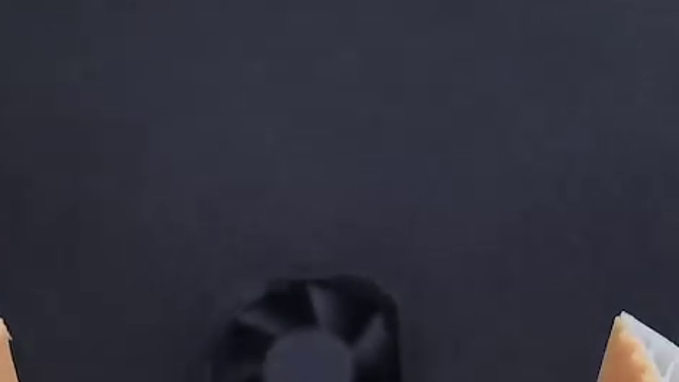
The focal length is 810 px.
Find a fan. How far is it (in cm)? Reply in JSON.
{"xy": [312, 378], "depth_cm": 36.9}
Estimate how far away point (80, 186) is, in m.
0.47
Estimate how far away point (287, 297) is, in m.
0.39
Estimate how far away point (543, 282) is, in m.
0.40
